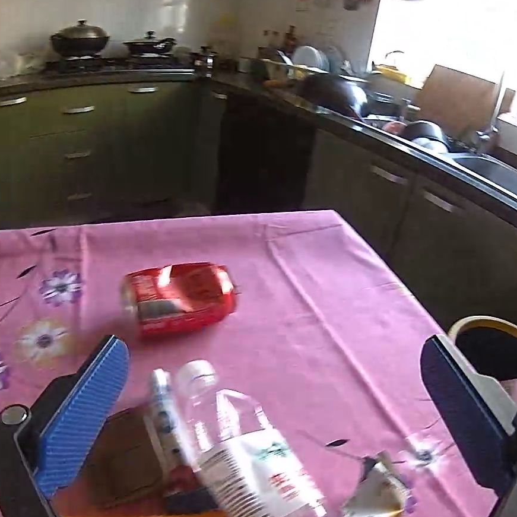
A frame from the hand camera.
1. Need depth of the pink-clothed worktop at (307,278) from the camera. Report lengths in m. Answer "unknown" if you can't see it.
0.482
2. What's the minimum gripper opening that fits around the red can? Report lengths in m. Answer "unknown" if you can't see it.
0.072
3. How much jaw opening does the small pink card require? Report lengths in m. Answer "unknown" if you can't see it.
unknown
